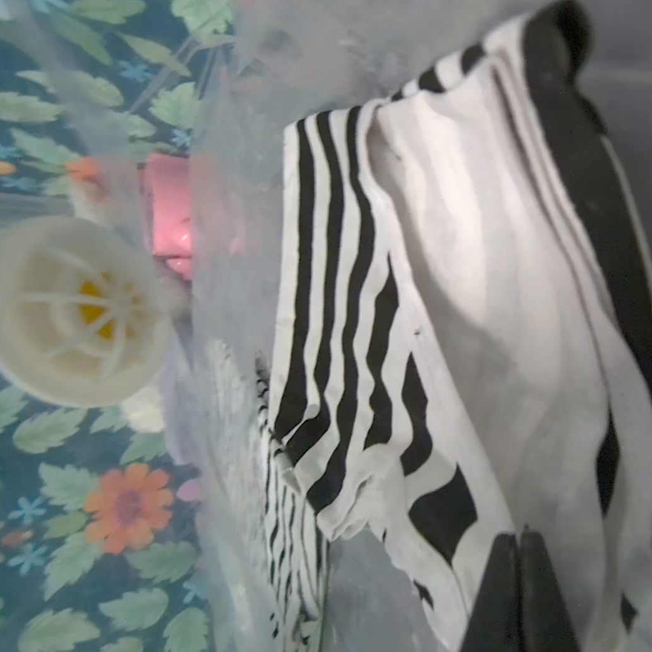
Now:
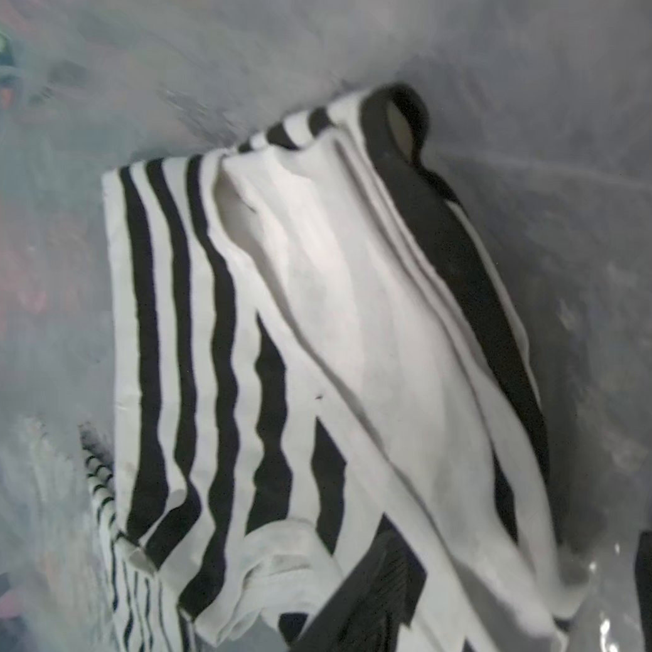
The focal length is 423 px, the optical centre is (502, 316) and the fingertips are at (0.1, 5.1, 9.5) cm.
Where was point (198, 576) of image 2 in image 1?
[322, 478]
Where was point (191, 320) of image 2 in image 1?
[338, 256]
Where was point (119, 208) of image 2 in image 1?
[294, 155]
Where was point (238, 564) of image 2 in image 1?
[354, 474]
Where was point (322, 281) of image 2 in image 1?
[454, 226]
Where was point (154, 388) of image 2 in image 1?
[304, 314]
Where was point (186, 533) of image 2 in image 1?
[316, 441]
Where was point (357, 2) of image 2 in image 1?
out of view
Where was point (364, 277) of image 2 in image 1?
[496, 222]
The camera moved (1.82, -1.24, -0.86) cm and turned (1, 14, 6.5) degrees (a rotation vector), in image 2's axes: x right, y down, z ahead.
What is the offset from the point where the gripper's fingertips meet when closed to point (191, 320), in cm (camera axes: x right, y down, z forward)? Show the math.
In image 1: (338, 256)
Lens distortion: small, but non-square pixels can throw off triangulation
Depth by eye ≈ 17.7 cm
Right of the camera = (x - centre x) · depth / focal length = (191 - 502) · 17.7 / 423 = -13.0 cm
Down from the camera = (y - centre y) · depth / focal length = (320 - 316) · 17.7 / 423 = 0.2 cm
Offset = (right, down, depth) - fingertips = (-13.0, 0.2, 17.7) - (0.1, 5.1, 9.5) = (-13.1, -4.9, 8.2) cm
Is that point where the fingertips would close? no
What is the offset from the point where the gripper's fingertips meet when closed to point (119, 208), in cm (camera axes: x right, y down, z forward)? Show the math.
In image 1: (294, 155)
Lens distortion: small, but non-square pixels can throw off triangulation
Depth by eye ≈ 19.9 cm
Right of the camera ≈ -18.2 cm
Down from the camera ≈ -4.8 cm
Offset = (right, down, depth) - fingertips = (-18.2, -4.8, 19.9) - (0.1, 5.1, 9.5) = (-18.3, -9.9, 10.4) cm
Is that point where the fingertips would close? no
